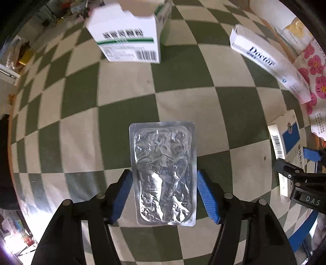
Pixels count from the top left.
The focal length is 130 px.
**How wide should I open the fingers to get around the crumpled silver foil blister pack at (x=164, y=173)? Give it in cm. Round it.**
It measures about 6cm.

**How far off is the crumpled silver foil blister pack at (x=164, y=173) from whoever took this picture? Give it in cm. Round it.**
About 11cm from the camera.

